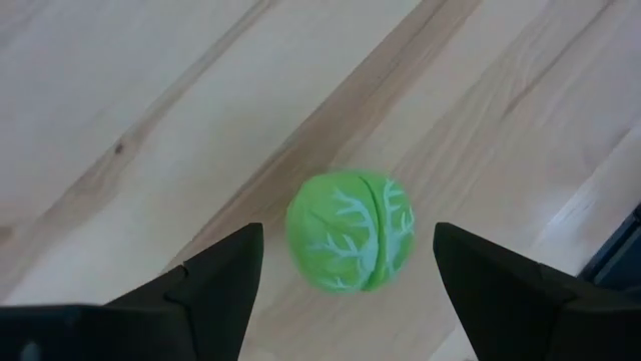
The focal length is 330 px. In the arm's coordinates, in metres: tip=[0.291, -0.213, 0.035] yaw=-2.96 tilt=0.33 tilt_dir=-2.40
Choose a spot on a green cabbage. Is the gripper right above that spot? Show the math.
Green cabbage: at (350, 233)
Spot straight below the gripper: (351, 239)
Error right in the image ≈ -0.001 m
Error up in the image ≈ 0.002 m
Image right, in the arm's axes = (cos(yaw), sin(yaw)) = (cos(-2.96), sin(-2.96)) = (-0.984, -0.181)
Image up, in the arm's axes = (-sin(yaw), cos(yaw)) = (0.181, -0.984)
Move = error right × image right + error up × image up = -0.001 × (-0.984, -0.181) + 0.002 × (0.181, -0.984) = (0.001, -0.002) m
Target = tip + move = (0.291, -0.213) + (0.001, -0.002) = (0.292, -0.215) m
Length of the move = √(0.001² + (-0.002)²) = 0.002 m
Lined up (within 0.02 m)? 0.002 < 0.02, so yes
